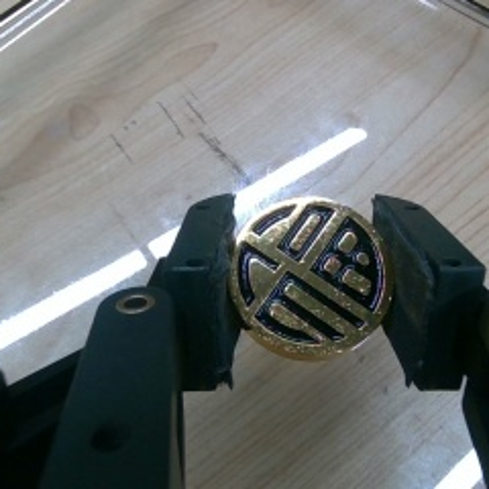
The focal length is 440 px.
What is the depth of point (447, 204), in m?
0.148
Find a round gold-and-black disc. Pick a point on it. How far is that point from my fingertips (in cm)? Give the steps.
Where the fingertips would meet: pixel (313, 269), depth ~ 11.2 cm
Round gold-and-black disc: pixel (310, 286), depth ~ 9.2 cm
Forward = object depth - fingertip depth = 9.2 - 11.2 = -2.0 cm
Right of the fingertips ~ -0.2 cm
Down from the fingertips ~ 0.2 cm
Distance = sqrt(forward**2 + right**2 + down**2) = sqrt((-2.0)**2 + (-0.2)**2 + 0.2**2) = 2.0 cm
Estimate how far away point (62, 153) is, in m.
0.154
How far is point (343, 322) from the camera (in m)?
0.090
